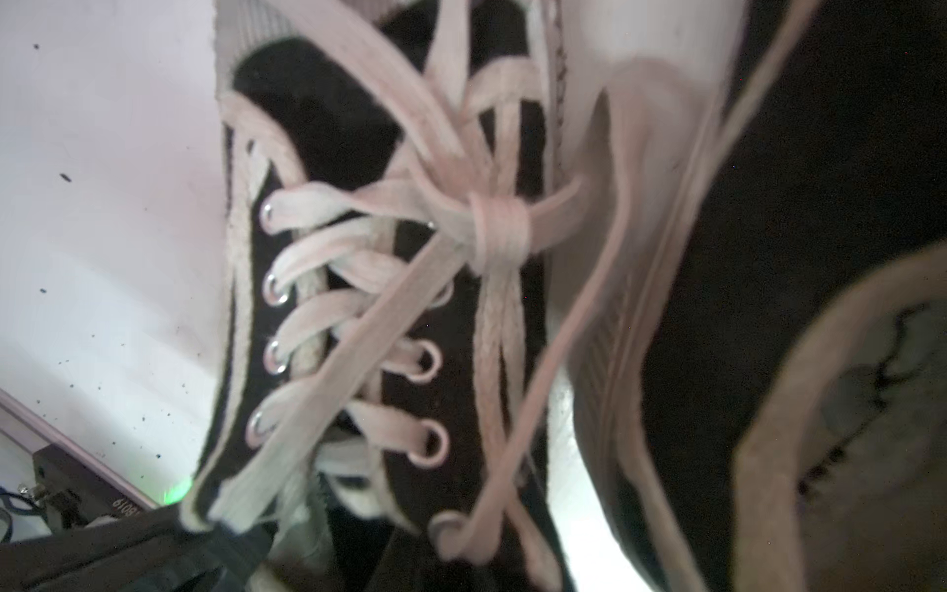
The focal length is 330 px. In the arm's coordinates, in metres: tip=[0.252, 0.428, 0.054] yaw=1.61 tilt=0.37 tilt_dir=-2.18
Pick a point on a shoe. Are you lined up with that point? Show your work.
Shoe: pixel (389, 109)
Spot straight below the gripper: (488, 411)
Error right in the picture ≈ -0.010 m
Error up in the picture ≈ 0.088 m
Picture right, in the arm's axes = (cos(yaw), sin(yaw)) = (cos(1.61), sin(1.61)) = (-0.039, 0.999)
Picture up, in the arm's axes = (-sin(yaw), cos(yaw)) = (-0.999, -0.039)
Move = error right × picture right + error up × picture up = -0.010 × (-0.039, 0.999) + 0.088 × (-0.999, -0.039) = (-0.088, -0.013) m
Target = tip + move = (0.252, 0.428) + (-0.088, -0.013) = (0.164, 0.415) m
Distance to move = √((-0.088)² + (-0.013)²) = 0.089 m
Lined up (within 0.02 m)? 0.089 ≥ 0.02, so no
